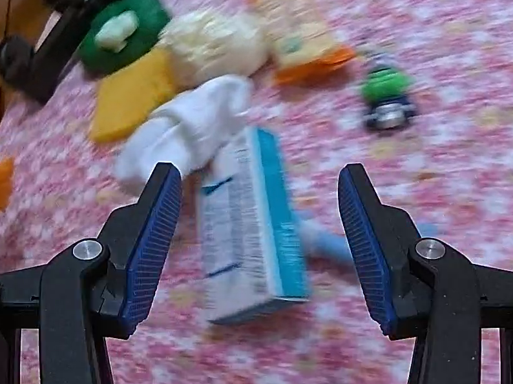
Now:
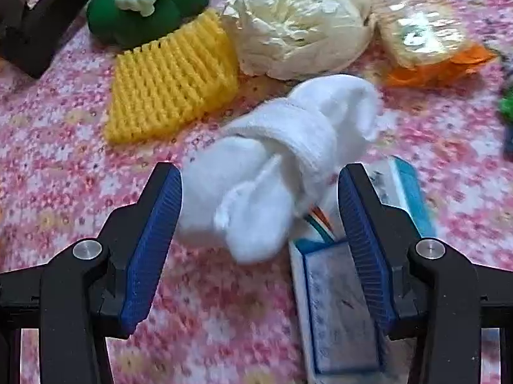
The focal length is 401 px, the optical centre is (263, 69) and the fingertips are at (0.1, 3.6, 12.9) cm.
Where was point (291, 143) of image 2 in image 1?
[183, 117]
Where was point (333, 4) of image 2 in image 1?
[232, 29]
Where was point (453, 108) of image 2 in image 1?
[327, 97]
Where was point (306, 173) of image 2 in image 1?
[193, 136]
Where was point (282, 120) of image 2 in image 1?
[180, 104]
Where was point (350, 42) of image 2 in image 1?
[247, 56]
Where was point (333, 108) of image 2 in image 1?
[215, 95]
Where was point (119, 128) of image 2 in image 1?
[100, 131]
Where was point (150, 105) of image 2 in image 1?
[120, 113]
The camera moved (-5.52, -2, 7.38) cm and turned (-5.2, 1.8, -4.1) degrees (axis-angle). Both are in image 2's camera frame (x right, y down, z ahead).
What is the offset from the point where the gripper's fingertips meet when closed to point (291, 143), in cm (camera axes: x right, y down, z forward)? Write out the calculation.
Same point in image 1: (183, 117)
Lens distortion: small
Without the rotation = (183, 117) rotated by (5.2, -1.8, 4.1) degrees = (168, 74)
Disparity in x = 168 - 291 = -123 px
Pixels from centre = 168 - 263 = -95 px
Depth = (focal length * move right - pixels from centre * move ahead) / disparity = (401 * (-5.52) - (-95) * 7.38) / (-123) = (-2213.52 - (-701.1)) / (-123) = -1512.42 / (-123) = 12.3 cm
Right of the camera = (x - centre x) * depth / focal length = (291 - 263) * 12.3 / 401 = 0.9 cm
Down from the camera = (y - centre y) * depth / focal length = (143 - 69) * 12.3 / 401 = 2.3 cm
From the fingertips = (right, down, depth) - fingertips = (0.9, 2.3, 12.3) - (0.1, 3.6, 12.9) = (0.8, -1.3, -0.6) cm
Between the fingers? maybe
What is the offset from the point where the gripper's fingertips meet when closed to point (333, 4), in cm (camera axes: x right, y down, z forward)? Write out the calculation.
Same point in image 1: (232, 29)
Lens distortion: small
Without the rotation = (232, 29) rotated by (5.2, -1.8, 4.1) degrees = (223, -11)
Disparity in x = 223 - 333 = -110 px
Pixels from centre = 223 - 263 = -40 px
Depth = (focal length * move right - pixels from centre * move ahead) / disparity = (401 * (-5.52) - (-40) * 7.38) / (-110) = (-2213.52 - (-295.2)) / (-110) = -1918.32 / (-110) = 17.4 cm
Right of the camera = (x - centre x) * depth / focal length = (333 - 263) * 17.4 / 401 = 3.0 cm
Down from the camera = (y - centre y) * depth / focal length = (4 - 69) * 17.4 / 401 = -2.8 cm
From the fingertips = (right, down, depth) - fingertips = (3.0, -2.8, 17.4) - (0.1, 3.6, 12.9) = (2.9, -6.4, 4.5) cm
Between the fingers? no
